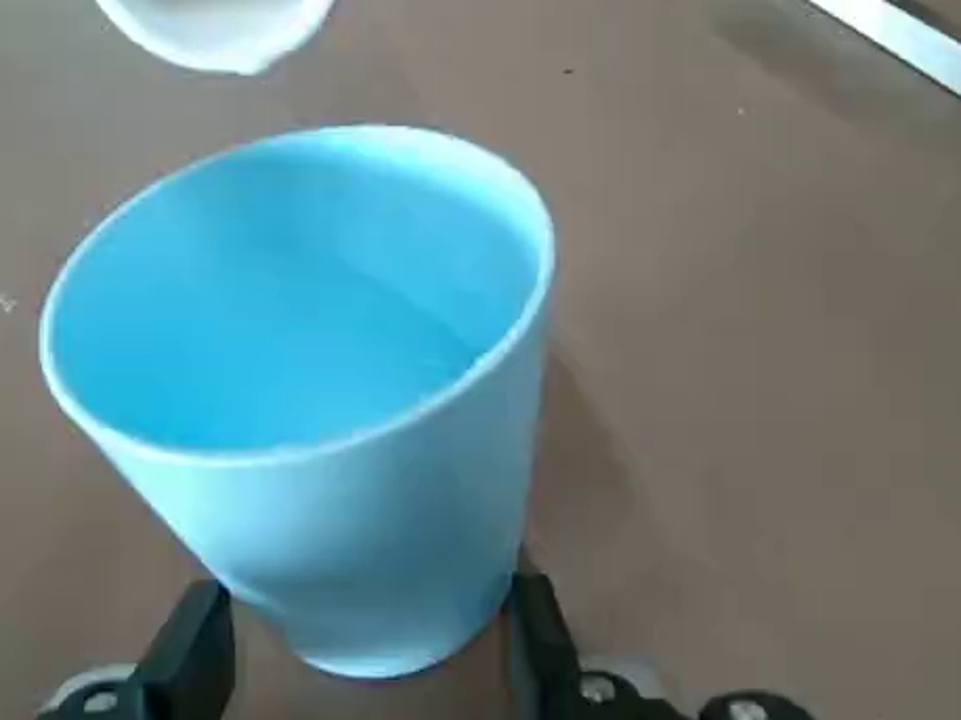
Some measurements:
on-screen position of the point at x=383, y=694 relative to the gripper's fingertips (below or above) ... Below.
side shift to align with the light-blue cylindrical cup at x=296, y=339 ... Left: 1.5 centimetres.
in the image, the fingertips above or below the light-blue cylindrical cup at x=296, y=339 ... Below.
